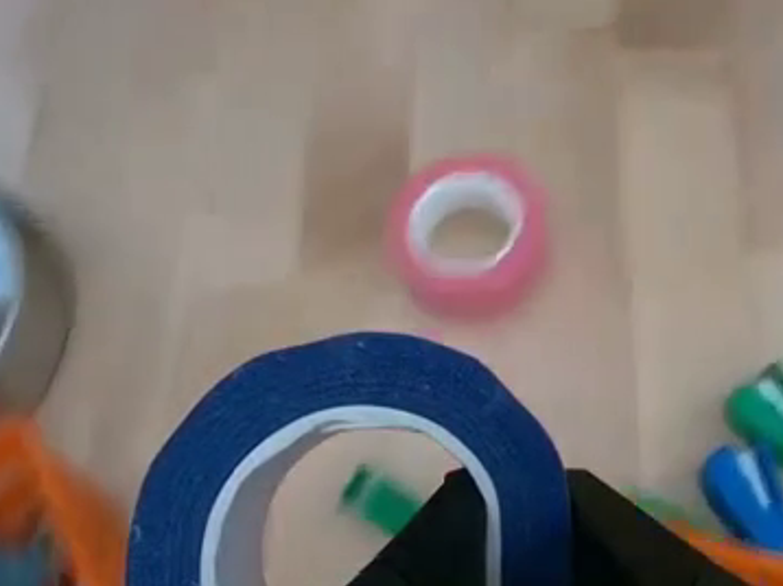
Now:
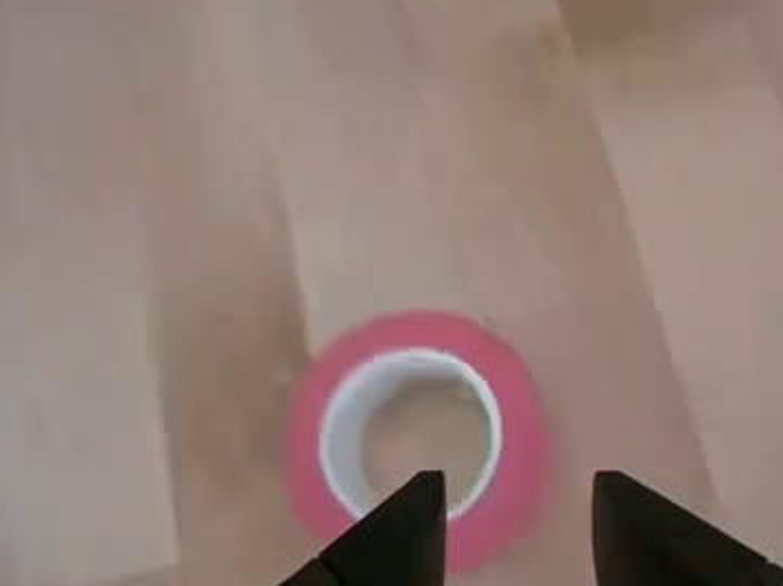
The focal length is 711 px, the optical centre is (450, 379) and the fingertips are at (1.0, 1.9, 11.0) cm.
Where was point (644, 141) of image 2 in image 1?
[646, 104]
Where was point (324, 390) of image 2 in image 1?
[416, 191]
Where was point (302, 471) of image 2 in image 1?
[394, 235]
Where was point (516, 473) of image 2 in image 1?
[523, 257]
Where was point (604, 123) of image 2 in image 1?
[626, 89]
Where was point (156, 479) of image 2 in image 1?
[290, 225]
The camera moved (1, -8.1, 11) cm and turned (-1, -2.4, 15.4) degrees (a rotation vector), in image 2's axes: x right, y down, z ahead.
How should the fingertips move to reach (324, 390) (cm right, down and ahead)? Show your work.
In image 1: (416, 191)
Lens distortion: small
With the camera's turn undone = (416, 191) rotated by (1, 2.4, -15.4) degrees = (395, 190)
Parallax in y = 190 − 390 = -200 px
Pixels from centre = 190 − 379 = -189 px
Depth = (focal length × move down − pixels from centre × move ahead) / parallax = (711 × (-8.1) − (-189) × 11) / (-200) = (-5759.1 − (-2079)) / (-200) = -3680.1 / (-200) = 18.4 cm
Right of the camera = (x − centre x) × depth / focal length = (324 − 450) × 18.4 / 711 = -3.3 cm
Down from the camera = (y − centre y) × depth / focal length = (390 − 379) × 18.4 / 711 = 0.3 cm
From the fingertips = (right, down, depth) − fingertips = (-3.3, 0.3, 18.4) − (1.0, 1.9, 11.0) = (-4.3, -1.6, 7.4) cm
Would closing now pinch that exact spot? no
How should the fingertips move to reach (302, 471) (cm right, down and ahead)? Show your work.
In image 1: (394, 235)
Lens distortion: small
With the camera's turn undone = (394, 235) rotated by (1, 2.4, -15.4) degrees = (386, 239)
Parallax in y = 239 − 471 = -232 px
Pixels from centre = 239 − 379 = -140 px
Depth = (focal length × move down − pixels from centre × move ahead) / parallax = (711 × (-8.1) − (-140) × 11) / (-232) = (-5759.1 − (-1540)) / (-232) = -4219.1 / (-232) = 18.2 cm
Right of the camera = (x − centre x) × depth / focal length = (302 − 450) × 18.2 / 711 = -3.8 cm
Down from the camera = (y − centre y) × depth / focal length = (471 − 379) × 18.2 / 711 = 2.4 cm
From the fingertips = (right, down, depth) − fingertips = (-3.8, 2.4, 18.2) − (1.0, 1.9, 11.0) = (-4.8, 0.5, 7.2) cm
Would closing now pinch that exact spot? no
